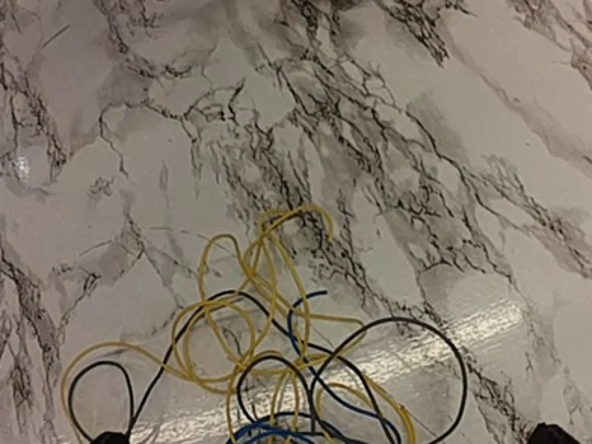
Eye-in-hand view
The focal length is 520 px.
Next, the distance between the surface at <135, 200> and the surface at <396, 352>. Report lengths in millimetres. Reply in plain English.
About 177 millimeters, straight-line.
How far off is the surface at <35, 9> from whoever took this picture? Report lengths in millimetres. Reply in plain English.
Depth: 378 millimeters.
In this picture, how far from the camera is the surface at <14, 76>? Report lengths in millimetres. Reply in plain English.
Depth: 353 millimeters.
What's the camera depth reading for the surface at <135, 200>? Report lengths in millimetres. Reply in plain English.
309 millimeters.
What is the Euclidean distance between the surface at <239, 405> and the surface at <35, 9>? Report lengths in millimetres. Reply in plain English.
About 353 millimeters, straight-line.
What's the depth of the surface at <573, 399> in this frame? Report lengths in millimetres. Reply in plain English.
That's 250 millimeters.
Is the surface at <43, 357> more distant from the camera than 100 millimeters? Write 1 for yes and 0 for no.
1
